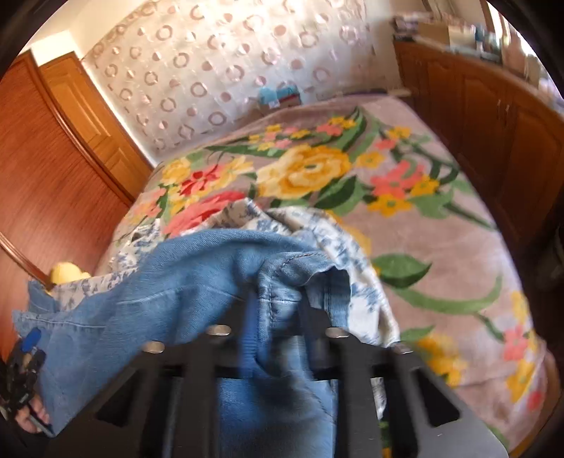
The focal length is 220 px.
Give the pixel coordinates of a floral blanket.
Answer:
(441, 247)

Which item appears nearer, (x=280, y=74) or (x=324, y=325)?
(x=324, y=325)

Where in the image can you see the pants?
(293, 282)

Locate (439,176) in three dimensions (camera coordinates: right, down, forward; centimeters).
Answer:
(43.8, -15.2, 44.5)

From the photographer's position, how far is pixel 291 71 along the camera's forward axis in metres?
1.30

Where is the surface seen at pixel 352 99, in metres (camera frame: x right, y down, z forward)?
(0.368, -0.644, 0.852)

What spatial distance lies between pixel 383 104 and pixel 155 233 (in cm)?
106.4

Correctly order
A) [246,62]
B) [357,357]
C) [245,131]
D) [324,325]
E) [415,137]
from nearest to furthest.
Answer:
1. [357,357]
2. [324,325]
3. [415,137]
4. [245,131]
5. [246,62]

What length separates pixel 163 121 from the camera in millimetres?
1591

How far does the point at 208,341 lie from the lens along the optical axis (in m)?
0.07

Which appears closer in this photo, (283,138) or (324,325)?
(324,325)

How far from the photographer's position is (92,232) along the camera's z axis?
83.5cm

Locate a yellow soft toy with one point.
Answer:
(65,271)

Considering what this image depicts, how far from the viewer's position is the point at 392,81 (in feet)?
4.00

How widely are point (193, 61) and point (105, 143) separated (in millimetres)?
1054

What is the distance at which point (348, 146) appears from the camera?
0.66 metres

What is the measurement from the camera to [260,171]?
2.456 ft

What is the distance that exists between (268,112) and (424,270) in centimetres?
145.2

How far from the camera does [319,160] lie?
659mm

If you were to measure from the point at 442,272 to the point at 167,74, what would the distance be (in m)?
2.04
